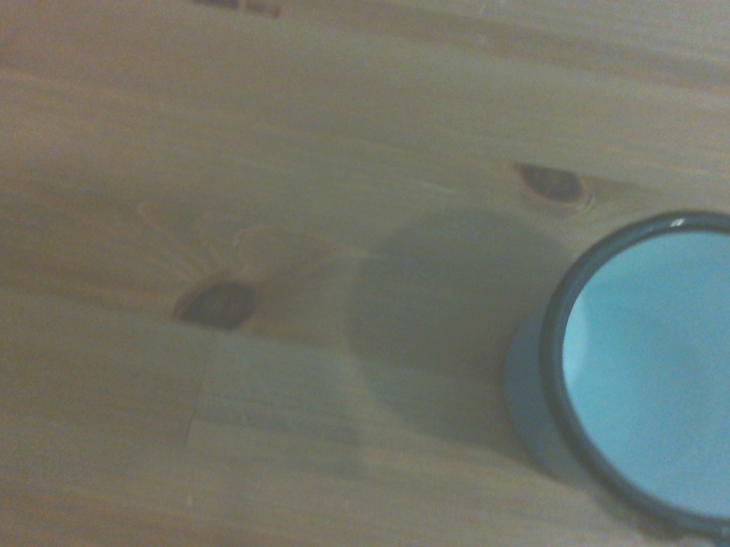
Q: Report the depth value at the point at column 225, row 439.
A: about 24 cm
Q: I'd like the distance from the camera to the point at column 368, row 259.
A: about 26 cm
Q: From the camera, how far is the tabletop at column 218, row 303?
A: about 25 cm
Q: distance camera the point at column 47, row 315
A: about 25 cm
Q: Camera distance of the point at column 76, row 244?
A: about 26 cm
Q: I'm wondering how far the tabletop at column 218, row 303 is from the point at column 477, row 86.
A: about 13 cm
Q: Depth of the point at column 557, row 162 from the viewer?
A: about 27 cm
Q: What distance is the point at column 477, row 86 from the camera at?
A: about 28 cm
